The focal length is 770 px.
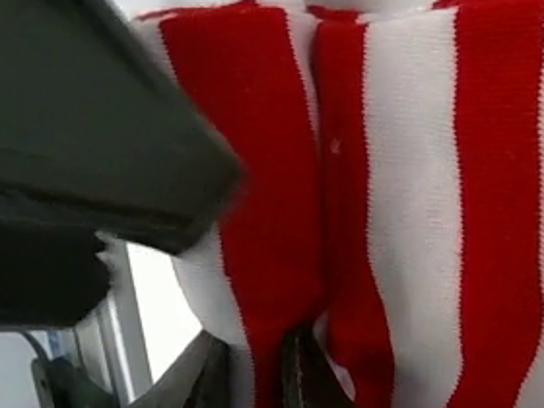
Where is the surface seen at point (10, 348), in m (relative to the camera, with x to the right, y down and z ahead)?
(-0.131, 0.073, 0.382)

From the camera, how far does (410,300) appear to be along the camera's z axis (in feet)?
0.379

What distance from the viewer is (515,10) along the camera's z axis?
0.299 ft

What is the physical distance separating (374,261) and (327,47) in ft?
0.111

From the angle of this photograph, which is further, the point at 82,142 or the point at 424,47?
the point at 424,47

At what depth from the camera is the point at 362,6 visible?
0.417ft

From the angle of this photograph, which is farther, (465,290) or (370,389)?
(370,389)

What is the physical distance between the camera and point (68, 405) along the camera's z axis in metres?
0.297

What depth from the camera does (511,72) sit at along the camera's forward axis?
0.093 meters

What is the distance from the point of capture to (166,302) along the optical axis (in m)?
0.221

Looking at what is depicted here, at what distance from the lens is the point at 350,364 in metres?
0.131

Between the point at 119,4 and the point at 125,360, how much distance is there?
4.77 inches

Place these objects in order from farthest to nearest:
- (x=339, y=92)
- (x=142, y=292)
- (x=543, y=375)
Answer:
1. (x=142, y=292)
2. (x=339, y=92)
3. (x=543, y=375)

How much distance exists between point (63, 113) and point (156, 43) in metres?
0.040

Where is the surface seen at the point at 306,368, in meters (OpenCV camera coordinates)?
(0.005, 0.026, 0.118)

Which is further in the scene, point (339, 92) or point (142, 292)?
point (142, 292)

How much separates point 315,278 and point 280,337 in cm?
1.2

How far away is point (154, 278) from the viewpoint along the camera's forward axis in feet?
0.733

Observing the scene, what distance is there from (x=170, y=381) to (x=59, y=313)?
19 mm

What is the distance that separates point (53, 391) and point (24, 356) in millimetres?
63

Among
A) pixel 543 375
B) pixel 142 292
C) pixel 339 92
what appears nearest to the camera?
pixel 543 375

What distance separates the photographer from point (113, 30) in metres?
0.084

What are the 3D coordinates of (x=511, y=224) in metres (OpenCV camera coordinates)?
(0.031, 0.003, 0.098)
